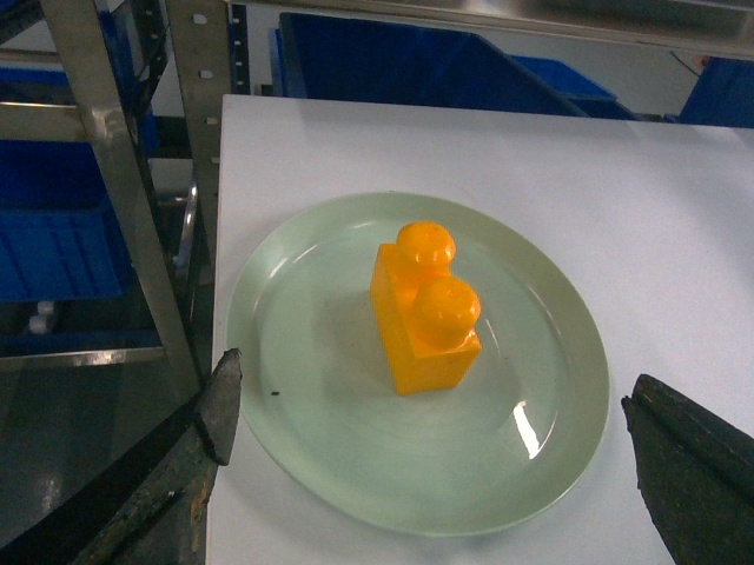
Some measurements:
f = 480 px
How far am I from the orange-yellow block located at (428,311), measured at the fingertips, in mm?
90 mm
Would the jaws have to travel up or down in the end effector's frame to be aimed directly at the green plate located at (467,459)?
Down
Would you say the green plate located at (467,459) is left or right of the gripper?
Right
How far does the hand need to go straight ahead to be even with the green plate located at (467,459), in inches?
2.6 in
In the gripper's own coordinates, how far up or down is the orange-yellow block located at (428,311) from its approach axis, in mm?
Down: 32 mm
